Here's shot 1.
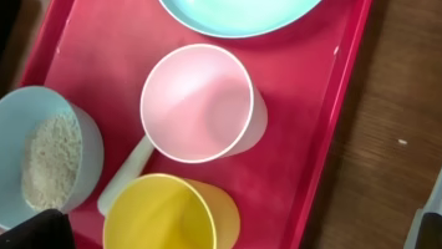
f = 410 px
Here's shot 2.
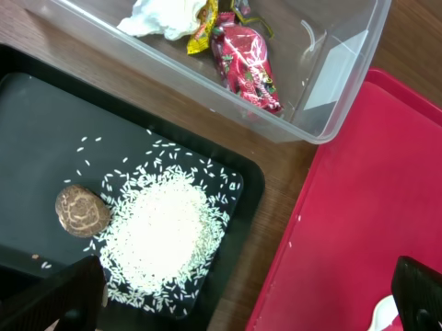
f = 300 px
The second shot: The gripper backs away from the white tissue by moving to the right.
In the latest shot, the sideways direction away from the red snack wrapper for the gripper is right.
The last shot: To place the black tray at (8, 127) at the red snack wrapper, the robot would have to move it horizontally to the right in the image.
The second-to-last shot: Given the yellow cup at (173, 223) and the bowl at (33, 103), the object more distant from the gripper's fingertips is the bowl.
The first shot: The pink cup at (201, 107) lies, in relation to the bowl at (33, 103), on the right side of it in the image.
